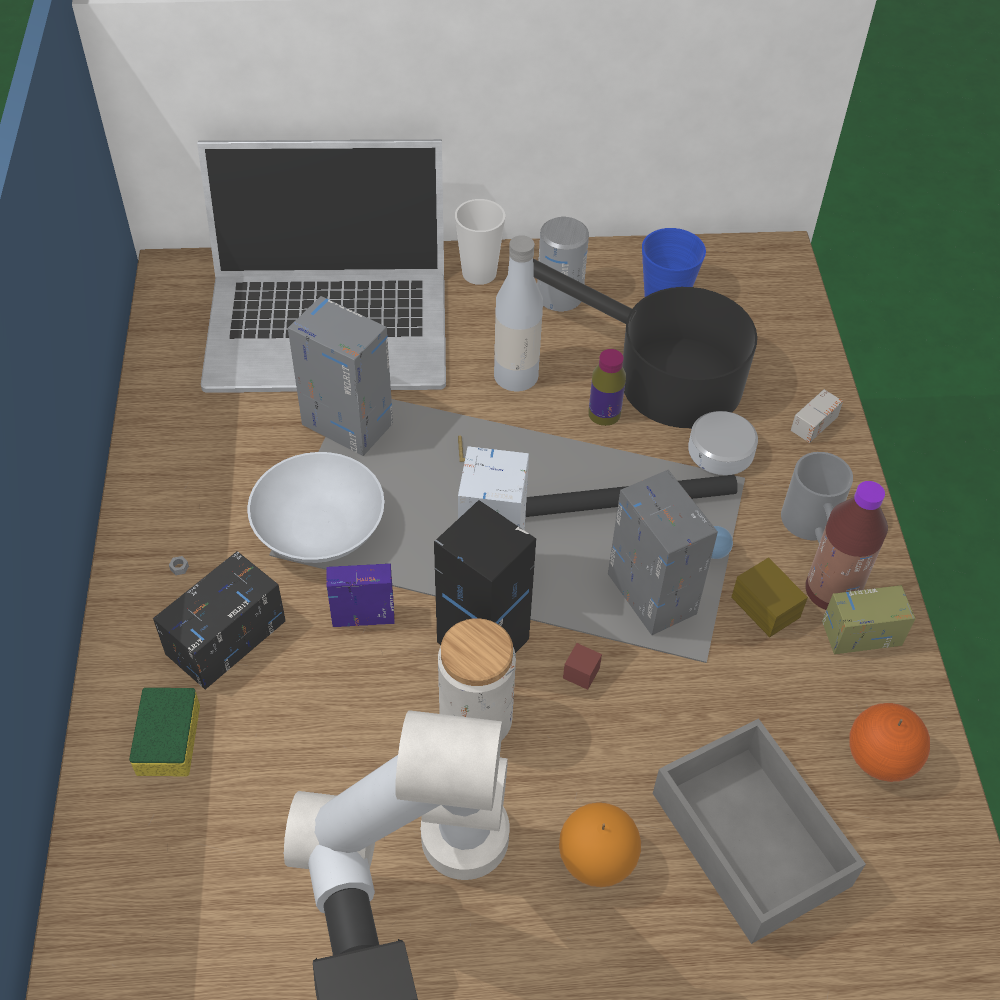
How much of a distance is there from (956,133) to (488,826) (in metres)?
3.029

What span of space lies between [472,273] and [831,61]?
0.558 metres

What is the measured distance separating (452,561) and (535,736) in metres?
0.232

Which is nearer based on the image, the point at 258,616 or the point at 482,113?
the point at 258,616

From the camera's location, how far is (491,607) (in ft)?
4.460

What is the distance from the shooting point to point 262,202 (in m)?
1.796

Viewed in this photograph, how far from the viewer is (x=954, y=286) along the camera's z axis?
3.265 meters

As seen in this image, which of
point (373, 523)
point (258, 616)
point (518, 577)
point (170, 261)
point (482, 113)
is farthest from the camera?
point (170, 261)

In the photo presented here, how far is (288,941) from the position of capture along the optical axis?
129.5cm

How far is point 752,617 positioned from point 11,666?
2.671 ft

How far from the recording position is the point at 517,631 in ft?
4.806

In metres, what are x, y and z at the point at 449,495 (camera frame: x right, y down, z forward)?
(-0.063, -0.006, 1.640)

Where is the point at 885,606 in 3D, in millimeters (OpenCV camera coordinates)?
(436, 120, 1483)

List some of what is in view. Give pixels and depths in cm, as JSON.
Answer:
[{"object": "bin", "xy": [756, 829], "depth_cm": 137.5}]

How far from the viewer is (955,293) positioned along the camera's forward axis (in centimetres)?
324.9

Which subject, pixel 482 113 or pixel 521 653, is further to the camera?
pixel 482 113

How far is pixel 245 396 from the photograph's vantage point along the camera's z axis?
1.738 m

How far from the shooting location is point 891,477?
9.455ft
